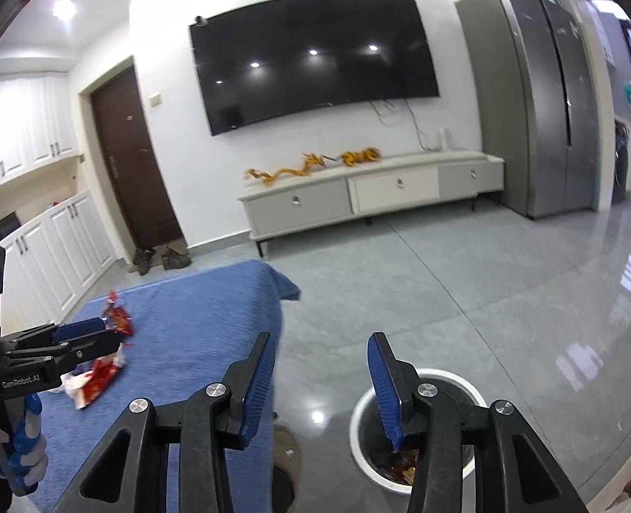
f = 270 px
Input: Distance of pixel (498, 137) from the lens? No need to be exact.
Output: 144 cm.
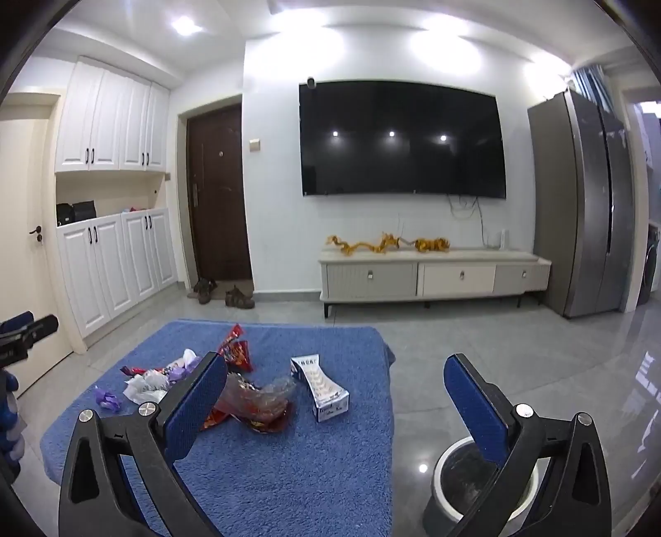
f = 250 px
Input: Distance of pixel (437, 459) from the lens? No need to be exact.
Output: 62 cm.
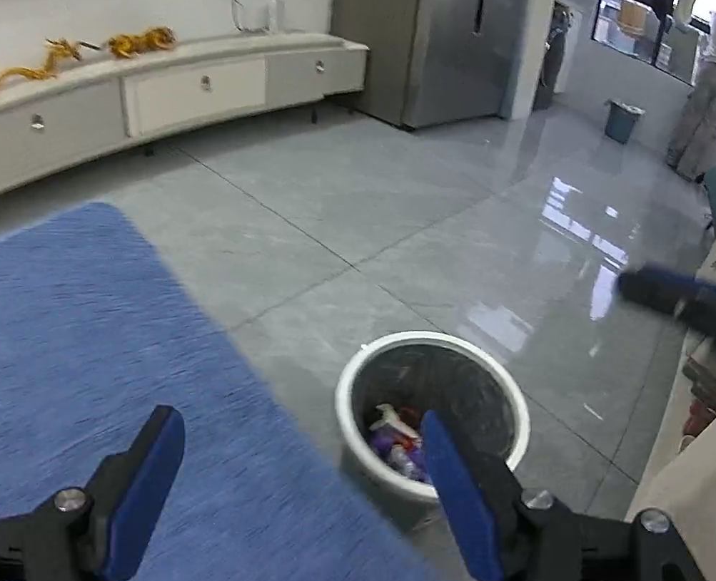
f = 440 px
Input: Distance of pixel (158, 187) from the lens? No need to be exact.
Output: 132 cm.
